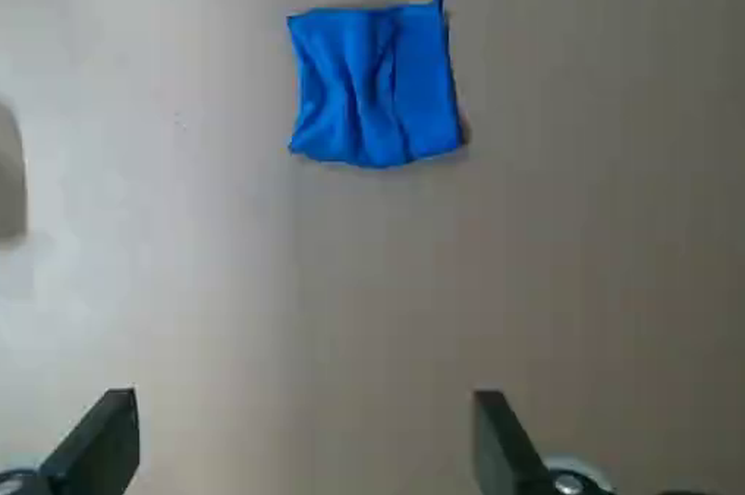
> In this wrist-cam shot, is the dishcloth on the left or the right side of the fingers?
Right.
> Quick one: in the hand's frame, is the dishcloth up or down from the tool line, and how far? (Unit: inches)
Up by 4.5 inches.
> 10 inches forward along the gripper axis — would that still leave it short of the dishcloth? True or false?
True.
